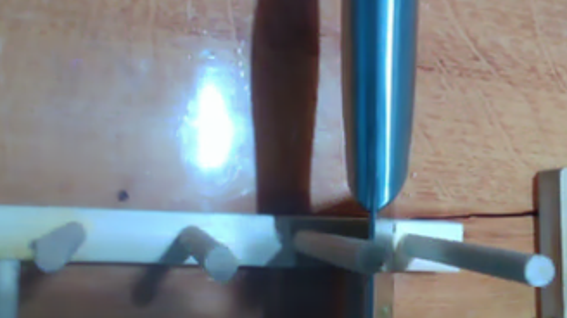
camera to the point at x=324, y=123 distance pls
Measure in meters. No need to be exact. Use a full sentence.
In this image, the depth of the point at x=324, y=123 is roughly 0.32 meters.

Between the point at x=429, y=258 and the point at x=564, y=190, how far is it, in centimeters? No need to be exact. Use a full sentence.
Going straight from the point at x=564, y=190 to the point at x=429, y=258 covers 7 centimeters.

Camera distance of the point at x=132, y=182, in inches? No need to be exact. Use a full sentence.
From where the picture was taken, the point at x=132, y=182 is about 12 inches away.

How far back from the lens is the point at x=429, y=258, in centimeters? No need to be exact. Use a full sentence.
From the viewpoint of this photo, the point at x=429, y=258 is 28 centimeters away.

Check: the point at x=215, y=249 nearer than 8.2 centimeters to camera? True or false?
false

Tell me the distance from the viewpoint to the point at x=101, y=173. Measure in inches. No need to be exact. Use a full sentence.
The distance from the camera to the point at x=101, y=173 is 12 inches.

